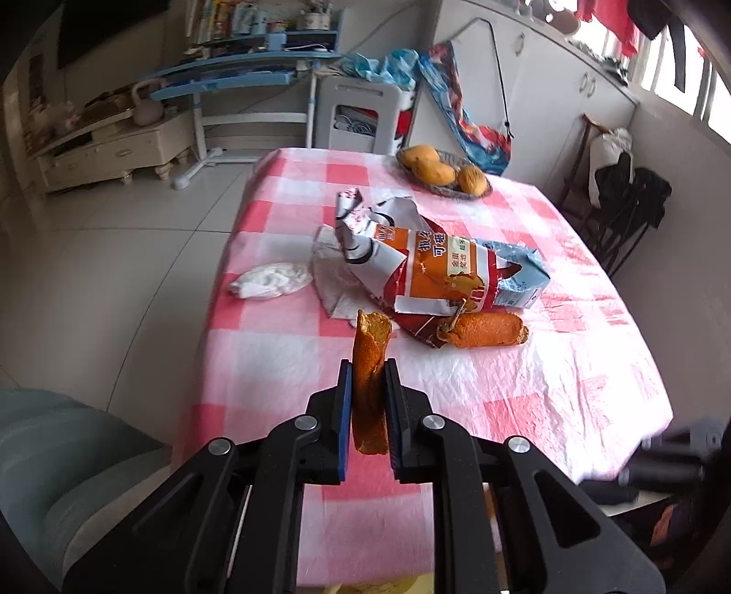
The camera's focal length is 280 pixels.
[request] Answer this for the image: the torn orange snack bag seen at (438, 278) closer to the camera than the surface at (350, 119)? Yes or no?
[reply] Yes
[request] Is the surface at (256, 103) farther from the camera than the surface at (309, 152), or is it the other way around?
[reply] The surface at (256, 103)
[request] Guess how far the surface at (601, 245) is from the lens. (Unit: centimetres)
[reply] 98.4 cm
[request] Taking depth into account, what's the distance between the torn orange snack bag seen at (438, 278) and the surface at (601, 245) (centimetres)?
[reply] 139.1 cm
